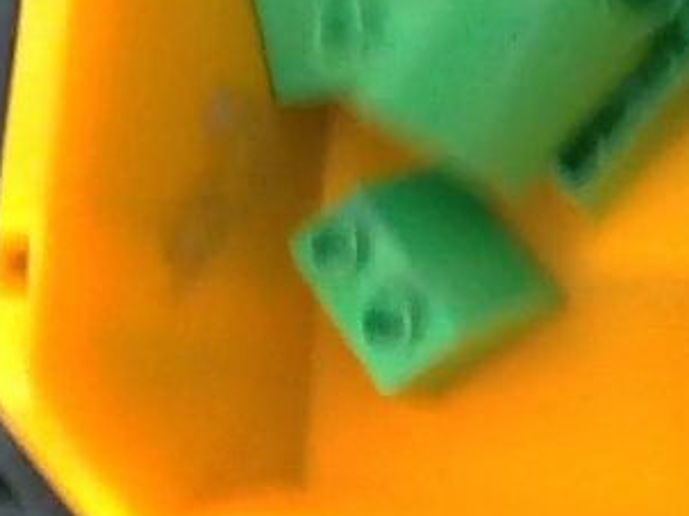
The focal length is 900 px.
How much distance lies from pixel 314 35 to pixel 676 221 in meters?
0.070

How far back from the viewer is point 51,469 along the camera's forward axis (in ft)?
0.412

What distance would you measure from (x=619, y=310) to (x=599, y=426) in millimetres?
21

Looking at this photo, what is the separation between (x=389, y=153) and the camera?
7.16 inches

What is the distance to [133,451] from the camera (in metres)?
0.131

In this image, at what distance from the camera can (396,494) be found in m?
0.168

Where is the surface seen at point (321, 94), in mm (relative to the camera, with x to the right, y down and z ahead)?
(-4, -29, 164)

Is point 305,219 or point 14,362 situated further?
point 305,219

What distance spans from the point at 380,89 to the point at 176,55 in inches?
1.28

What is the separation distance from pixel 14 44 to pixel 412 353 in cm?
7.5

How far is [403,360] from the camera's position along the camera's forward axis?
0.145m

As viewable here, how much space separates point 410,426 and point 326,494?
2.2 centimetres

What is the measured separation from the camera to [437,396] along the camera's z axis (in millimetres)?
169

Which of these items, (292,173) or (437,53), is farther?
(292,173)

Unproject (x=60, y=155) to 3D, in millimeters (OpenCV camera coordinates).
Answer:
(-38, -14, 120)

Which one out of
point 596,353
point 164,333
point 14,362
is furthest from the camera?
point 596,353

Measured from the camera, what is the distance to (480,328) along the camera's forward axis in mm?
146

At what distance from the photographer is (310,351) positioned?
0.587ft

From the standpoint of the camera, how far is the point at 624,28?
0.136 m

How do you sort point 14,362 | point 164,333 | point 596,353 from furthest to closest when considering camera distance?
point 596,353 > point 164,333 > point 14,362

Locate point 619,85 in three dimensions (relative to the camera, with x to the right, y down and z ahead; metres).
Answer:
(0.044, -0.027, 0.148)

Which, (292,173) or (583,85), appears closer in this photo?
(583,85)
